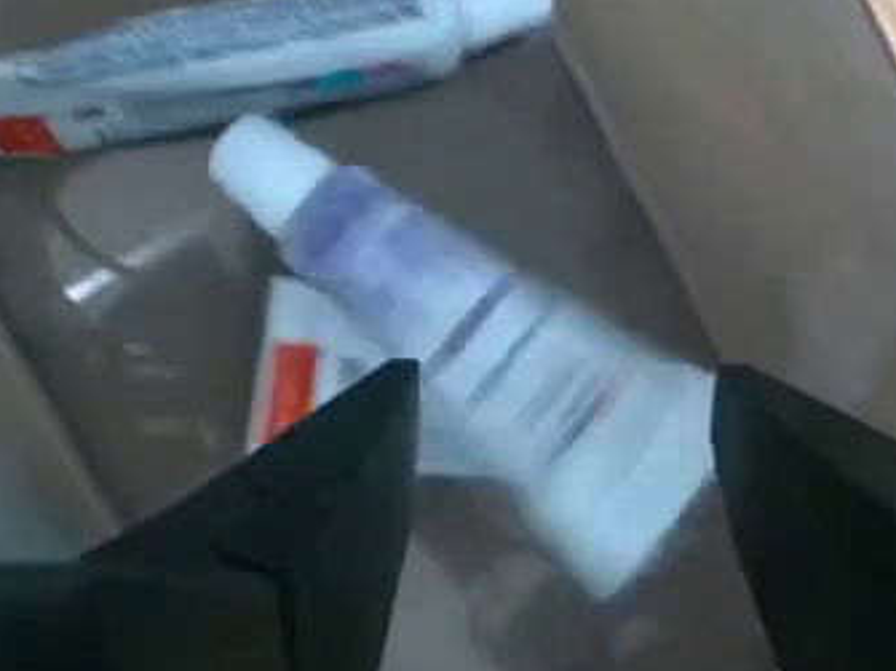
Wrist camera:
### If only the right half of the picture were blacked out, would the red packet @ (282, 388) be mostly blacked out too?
no

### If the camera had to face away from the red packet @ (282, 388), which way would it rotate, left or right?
right

